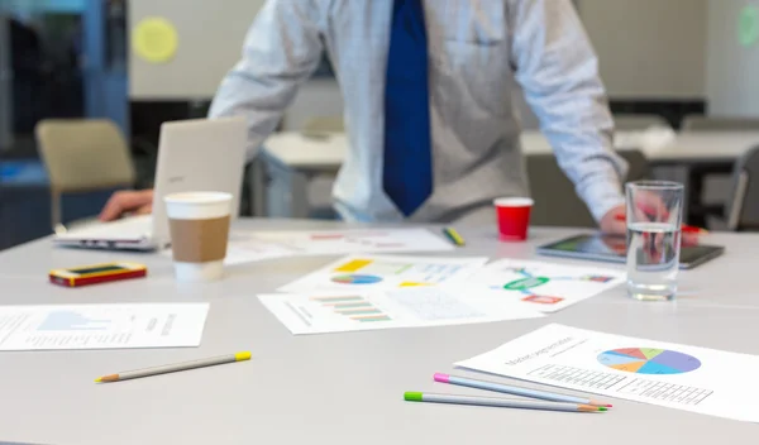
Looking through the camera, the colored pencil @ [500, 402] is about 126.0 centimeters away.
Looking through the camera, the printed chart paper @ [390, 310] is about 154.1 centimeters away.
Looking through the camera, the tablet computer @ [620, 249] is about 182.9 centimeters away.
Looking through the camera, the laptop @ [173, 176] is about 184.8 centimeters away.
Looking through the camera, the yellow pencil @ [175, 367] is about 134.3 centimeters away.
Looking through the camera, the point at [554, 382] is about 130.6 centimeters away.
